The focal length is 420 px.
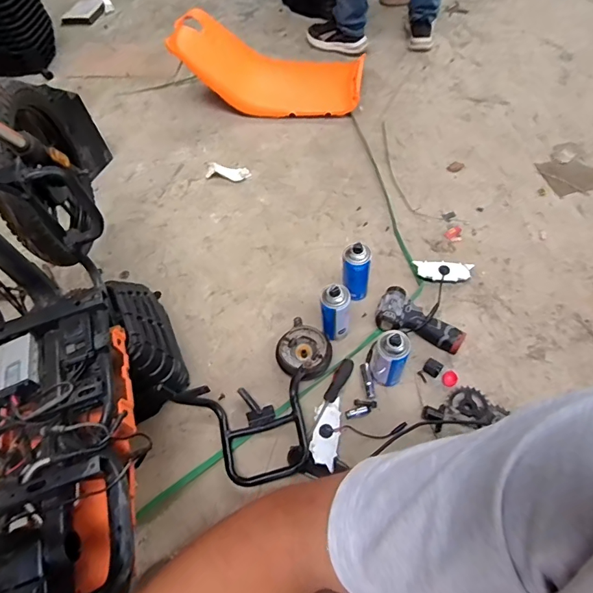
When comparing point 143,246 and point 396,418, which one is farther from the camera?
point 143,246

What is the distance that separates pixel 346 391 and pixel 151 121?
47.23 inches

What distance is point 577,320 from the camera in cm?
100.3

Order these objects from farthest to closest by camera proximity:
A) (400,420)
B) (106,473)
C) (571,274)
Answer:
(571,274) > (400,420) > (106,473)

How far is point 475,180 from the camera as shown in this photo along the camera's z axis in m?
1.263

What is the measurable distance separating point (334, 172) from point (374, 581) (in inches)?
48.42

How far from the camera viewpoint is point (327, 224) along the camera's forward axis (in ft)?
4.033

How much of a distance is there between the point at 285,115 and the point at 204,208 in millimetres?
451

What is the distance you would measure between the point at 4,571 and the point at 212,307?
64.3 cm

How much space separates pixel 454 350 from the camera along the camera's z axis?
0.958 metres

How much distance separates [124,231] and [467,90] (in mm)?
1295

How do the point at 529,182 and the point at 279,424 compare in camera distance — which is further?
the point at 529,182

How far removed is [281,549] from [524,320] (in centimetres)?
92.5

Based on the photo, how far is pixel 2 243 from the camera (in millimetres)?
691

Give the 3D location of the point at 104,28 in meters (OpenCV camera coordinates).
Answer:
(-0.920, -1.288, 2.029)

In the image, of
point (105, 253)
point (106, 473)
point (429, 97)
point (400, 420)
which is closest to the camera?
point (106, 473)

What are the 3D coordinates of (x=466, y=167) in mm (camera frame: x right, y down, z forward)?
(520, -395, 1290)

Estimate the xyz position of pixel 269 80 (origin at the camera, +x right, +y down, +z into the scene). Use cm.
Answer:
(-9.0, -72.1, 140.9)

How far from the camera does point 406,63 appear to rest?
1627mm

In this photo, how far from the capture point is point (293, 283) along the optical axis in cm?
111.5

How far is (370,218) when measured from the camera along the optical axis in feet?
3.965

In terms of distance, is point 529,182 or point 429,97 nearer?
point 529,182

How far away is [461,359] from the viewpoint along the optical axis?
38.06 inches
